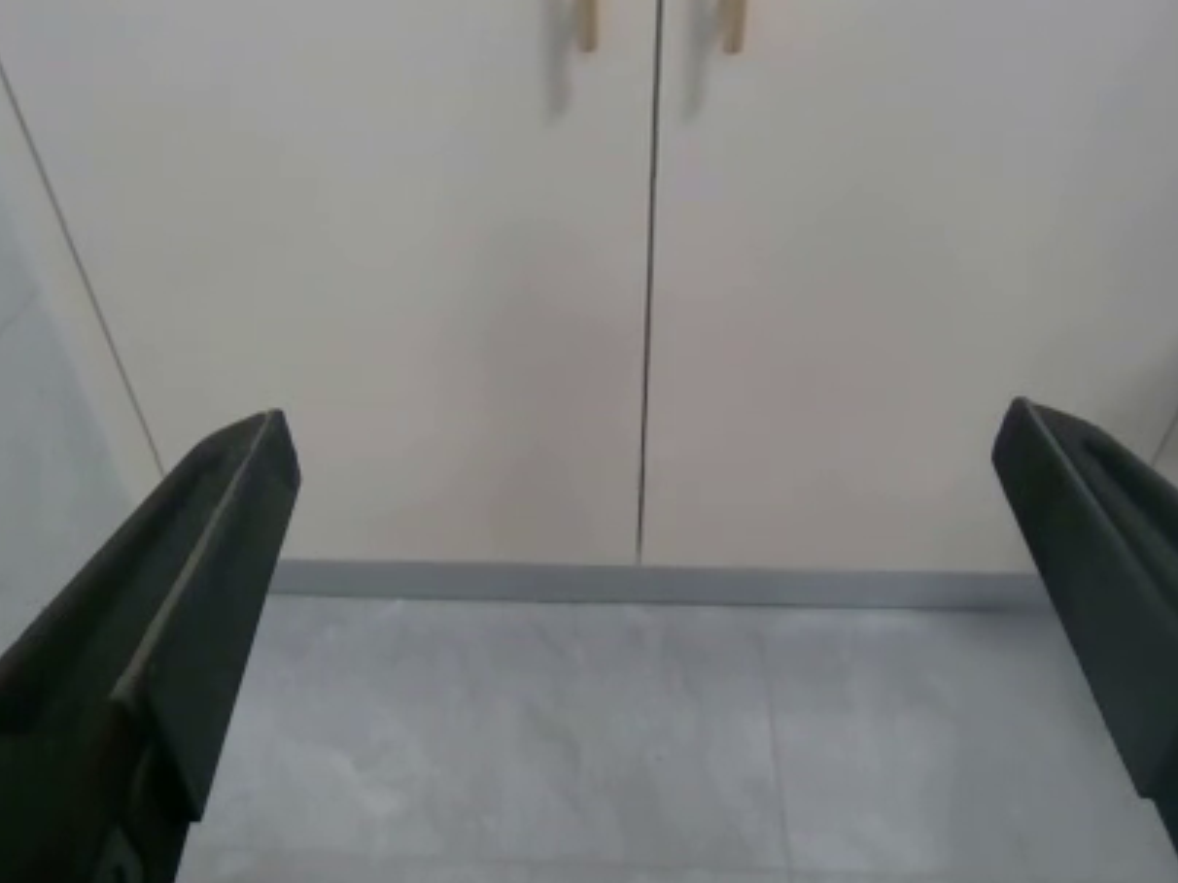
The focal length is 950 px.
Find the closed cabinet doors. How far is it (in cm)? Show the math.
Location: (526, 237)
Edge pixels: (80, 254), (645, 254)
Span in pixels = 645 - 80 = 565 px
Physical span ≈ 39.2 cm
Distance from the camera = focal length × physical span / span in pixels = 950 × 39.2 / 565 = 65.9 cm
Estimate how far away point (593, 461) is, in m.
0.779
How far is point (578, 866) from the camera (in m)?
0.781
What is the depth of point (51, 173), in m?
0.609
